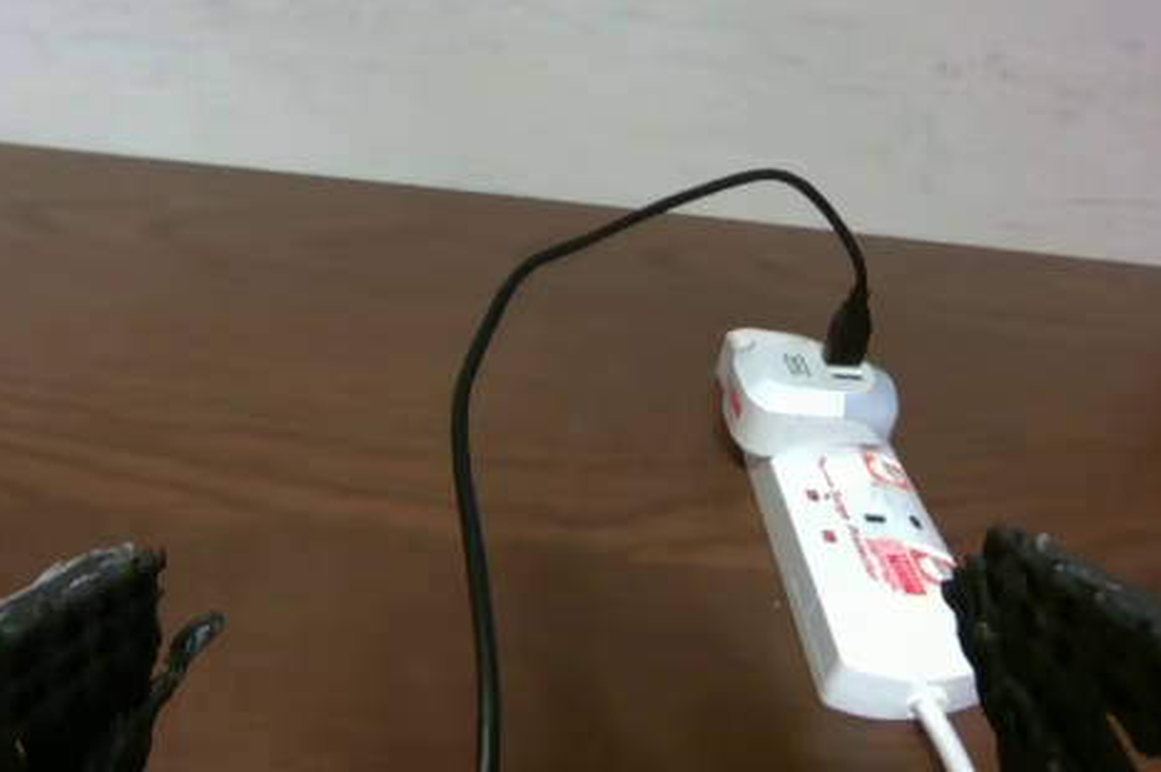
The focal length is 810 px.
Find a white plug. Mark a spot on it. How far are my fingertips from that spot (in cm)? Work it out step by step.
Where the fingertips would meet: at (539, 616), depth: about 9.5 cm
White plug: at (810, 412), depth: about 34.2 cm
Forward = object depth - fingertip depth = 34.2 - 9.5 = 24.7 cm
Right of the fingertips: about 11.5 cm
Down from the fingertips: about 0.4 cm
Straight-line distance = sqrt(forward^2 + right^2 + down^2) = sqrt(24.7^2 + 11.5^2 + 0.4^2) = 27.2 cm
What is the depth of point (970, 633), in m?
0.086
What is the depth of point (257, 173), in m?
0.607
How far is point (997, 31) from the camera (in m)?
0.559
